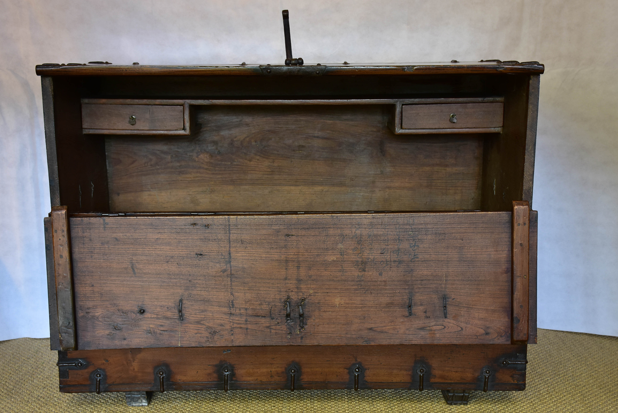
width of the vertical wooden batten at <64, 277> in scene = 30 millimetres
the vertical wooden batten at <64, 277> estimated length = 270 millimetres
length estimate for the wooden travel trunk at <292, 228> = 997 millimetres
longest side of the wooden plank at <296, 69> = 959 millimetres
